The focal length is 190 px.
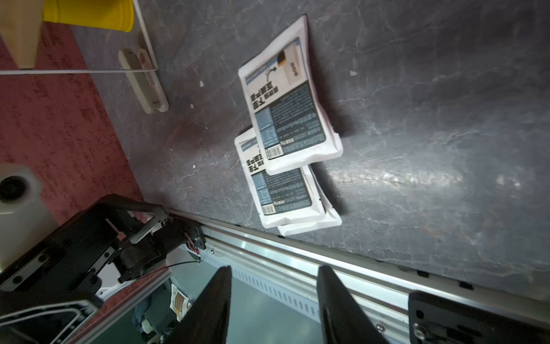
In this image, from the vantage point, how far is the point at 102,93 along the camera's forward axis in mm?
563

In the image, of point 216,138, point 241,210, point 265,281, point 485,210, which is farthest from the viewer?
point 265,281

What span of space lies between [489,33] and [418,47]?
35 mm

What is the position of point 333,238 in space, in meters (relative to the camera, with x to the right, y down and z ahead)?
(0.077, 0.082, 0.241)

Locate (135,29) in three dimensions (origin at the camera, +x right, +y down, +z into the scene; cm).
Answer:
(-24.6, -23.4, 34.7)

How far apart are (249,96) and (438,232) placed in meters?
0.227

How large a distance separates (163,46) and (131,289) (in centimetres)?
79.7

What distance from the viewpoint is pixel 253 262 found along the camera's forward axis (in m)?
0.372

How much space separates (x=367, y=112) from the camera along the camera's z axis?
172 millimetres

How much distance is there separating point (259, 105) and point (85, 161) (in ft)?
2.288

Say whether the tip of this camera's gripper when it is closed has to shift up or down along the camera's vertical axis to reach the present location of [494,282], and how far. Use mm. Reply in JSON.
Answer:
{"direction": "down", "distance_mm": 38}

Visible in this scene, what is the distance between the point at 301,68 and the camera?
176 mm

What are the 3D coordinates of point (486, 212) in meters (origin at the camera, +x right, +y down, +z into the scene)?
(0.165, 0.032, 0.148)

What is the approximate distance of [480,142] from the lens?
137mm

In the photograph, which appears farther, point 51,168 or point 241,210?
point 51,168

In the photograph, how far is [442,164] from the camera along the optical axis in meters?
0.154

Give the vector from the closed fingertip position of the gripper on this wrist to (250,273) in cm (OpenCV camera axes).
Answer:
(-4.3, 14.9, 29.6)

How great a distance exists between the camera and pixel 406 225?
0.607ft

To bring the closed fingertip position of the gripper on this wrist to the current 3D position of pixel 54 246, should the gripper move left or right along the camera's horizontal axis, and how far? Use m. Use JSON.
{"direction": "left", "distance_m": 0.215}

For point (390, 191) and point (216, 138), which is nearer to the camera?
point (390, 191)

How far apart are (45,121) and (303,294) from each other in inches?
31.34

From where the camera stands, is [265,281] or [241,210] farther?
[265,281]

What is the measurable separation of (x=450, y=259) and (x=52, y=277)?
1.220 ft

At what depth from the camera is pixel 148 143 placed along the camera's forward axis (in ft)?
1.600

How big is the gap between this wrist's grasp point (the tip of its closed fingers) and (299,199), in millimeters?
131

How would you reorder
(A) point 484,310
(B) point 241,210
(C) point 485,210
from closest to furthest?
1. (C) point 485,210
2. (A) point 484,310
3. (B) point 241,210

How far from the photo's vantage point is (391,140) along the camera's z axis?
0.169m
